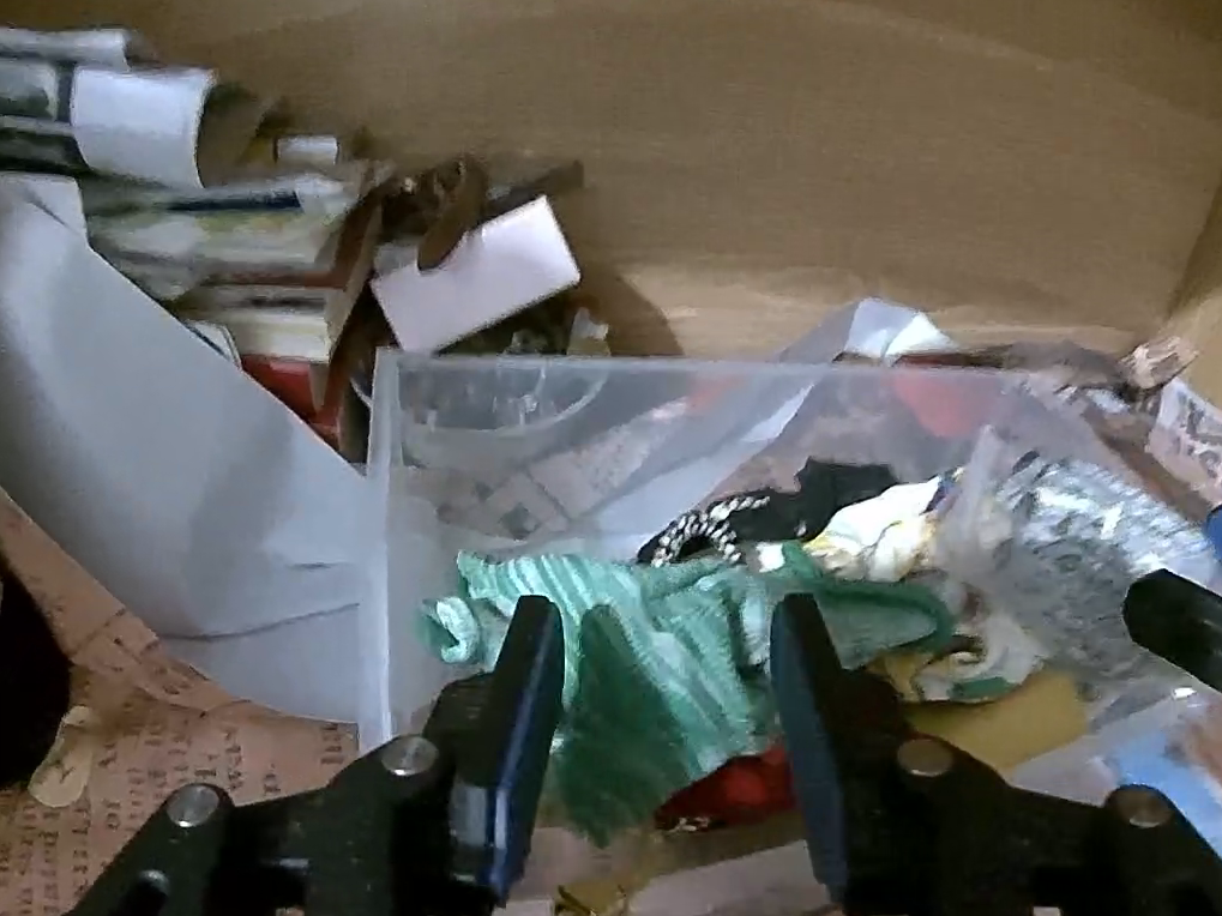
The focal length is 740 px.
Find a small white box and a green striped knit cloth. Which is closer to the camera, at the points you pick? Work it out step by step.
Small white box: at (479, 267), depth ≈ 25.6 cm
Green striped knit cloth: at (658, 654), depth ≈ 13.5 cm
Comparison: 13.5 < 25.6
Closer: green striped knit cloth
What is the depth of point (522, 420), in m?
0.243
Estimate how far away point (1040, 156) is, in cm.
35.4
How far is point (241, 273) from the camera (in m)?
0.187
